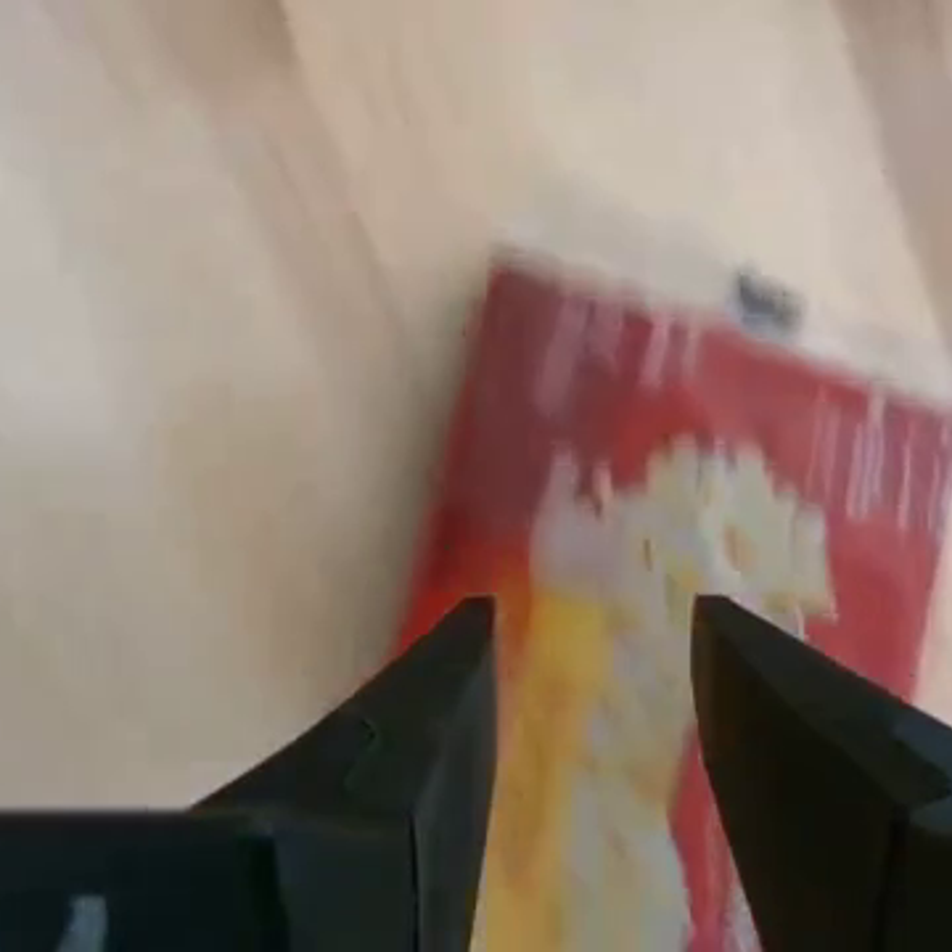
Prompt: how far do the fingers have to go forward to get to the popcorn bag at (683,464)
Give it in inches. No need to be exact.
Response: Roughly 2 in ahead of the tips.

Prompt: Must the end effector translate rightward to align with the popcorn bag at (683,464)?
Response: yep

